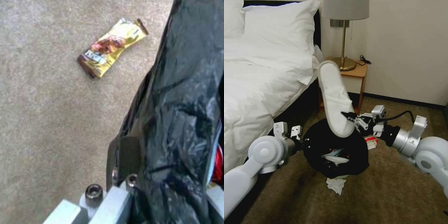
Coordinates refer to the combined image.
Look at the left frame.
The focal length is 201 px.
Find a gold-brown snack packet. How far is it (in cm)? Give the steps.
Position in the image: (111, 48)
Edges: (85, 71), (141, 21)
Size in the image = √((141 − 85)² + (71 − 21)²) = 75 px
Real size ≈ 19.8 cm
Depth = focal length × real size / size in the image = 201 × 19.8 / 75 = 53.1 cm
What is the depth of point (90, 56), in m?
0.512
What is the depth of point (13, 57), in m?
0.453
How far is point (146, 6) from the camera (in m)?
0.636
